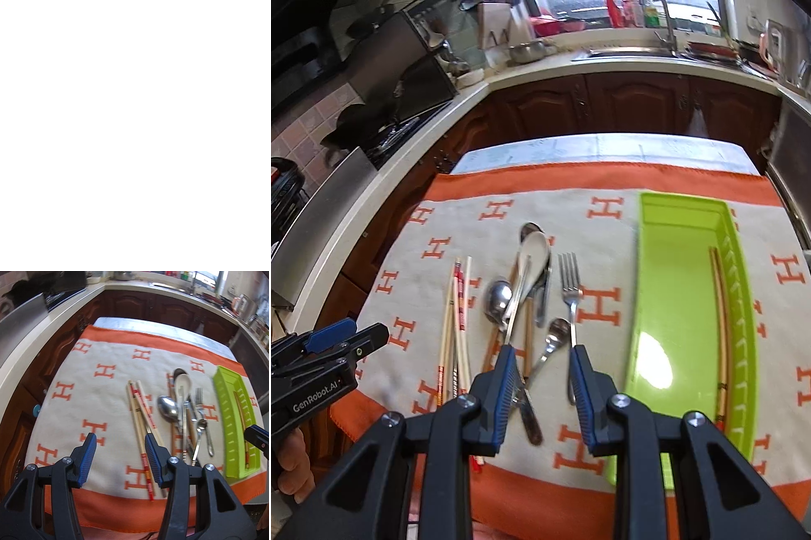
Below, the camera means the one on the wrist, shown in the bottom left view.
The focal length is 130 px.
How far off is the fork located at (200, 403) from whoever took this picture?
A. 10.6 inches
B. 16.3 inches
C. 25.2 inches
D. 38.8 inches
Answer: A.
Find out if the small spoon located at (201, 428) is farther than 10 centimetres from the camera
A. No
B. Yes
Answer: B.
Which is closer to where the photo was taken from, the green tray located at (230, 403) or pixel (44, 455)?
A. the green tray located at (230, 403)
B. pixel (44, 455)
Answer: B.
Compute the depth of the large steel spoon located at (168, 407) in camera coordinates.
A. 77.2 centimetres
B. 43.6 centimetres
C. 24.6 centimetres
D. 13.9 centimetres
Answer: C.
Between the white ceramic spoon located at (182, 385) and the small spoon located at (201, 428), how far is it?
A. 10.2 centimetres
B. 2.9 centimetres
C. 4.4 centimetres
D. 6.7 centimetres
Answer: A.
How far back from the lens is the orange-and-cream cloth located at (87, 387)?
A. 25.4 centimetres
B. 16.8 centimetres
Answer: A.
